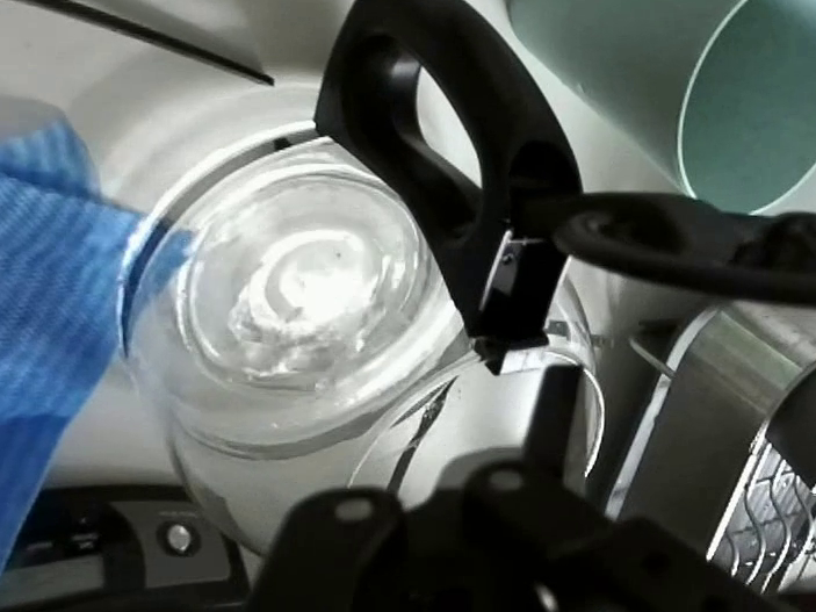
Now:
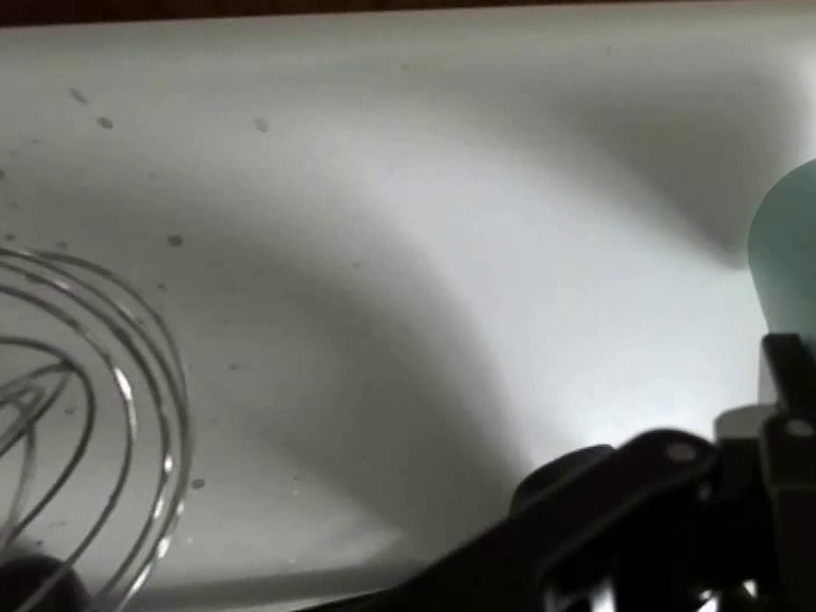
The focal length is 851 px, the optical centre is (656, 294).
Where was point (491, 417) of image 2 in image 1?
out of view
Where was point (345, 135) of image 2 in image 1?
out of view
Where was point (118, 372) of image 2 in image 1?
out of view
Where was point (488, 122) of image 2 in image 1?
out of view
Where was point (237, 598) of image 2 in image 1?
[105, 2]
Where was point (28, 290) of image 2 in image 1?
out of view
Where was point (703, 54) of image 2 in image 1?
out of view
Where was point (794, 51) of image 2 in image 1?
out of view
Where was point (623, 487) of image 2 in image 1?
on the gripper
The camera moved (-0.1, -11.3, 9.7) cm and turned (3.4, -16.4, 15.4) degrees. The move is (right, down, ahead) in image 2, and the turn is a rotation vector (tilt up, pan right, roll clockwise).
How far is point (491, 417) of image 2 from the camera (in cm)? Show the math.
Same point in image 1: out of view, so can't triangulate
Depth by eye ≈ 23.9 cm
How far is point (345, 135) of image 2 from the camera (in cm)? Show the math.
Same point in image 1: out of view, so can't triangulate
Depth by eye ≈ 19.6 cm
